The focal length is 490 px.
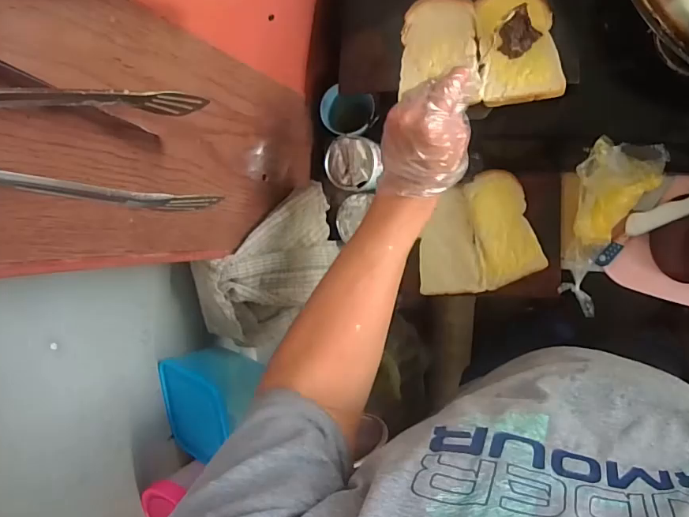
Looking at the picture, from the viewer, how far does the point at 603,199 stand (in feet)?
1.854

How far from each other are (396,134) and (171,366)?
0.405 m

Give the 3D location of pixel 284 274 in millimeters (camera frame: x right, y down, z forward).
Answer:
(-72, 18, 574)

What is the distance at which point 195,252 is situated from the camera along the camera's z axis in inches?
19.17

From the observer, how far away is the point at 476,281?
2.149ft

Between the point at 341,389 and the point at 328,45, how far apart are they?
473mm

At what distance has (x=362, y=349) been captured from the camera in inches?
16.95

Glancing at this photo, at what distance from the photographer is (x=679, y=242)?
1.798ft

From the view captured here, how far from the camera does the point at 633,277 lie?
22.98 inches

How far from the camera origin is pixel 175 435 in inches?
23.66

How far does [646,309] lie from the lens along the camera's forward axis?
1050 mm

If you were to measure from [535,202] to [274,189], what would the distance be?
1.147 ft

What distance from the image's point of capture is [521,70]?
487 millimetres

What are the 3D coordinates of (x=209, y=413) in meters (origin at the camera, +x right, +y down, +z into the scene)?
(-0.167, 0.174, 0.535)

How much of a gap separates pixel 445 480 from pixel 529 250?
1.474 feet

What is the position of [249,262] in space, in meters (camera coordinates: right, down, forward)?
(-0.109, 0.005, 0.543)

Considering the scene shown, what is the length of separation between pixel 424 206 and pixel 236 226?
216 millimetres
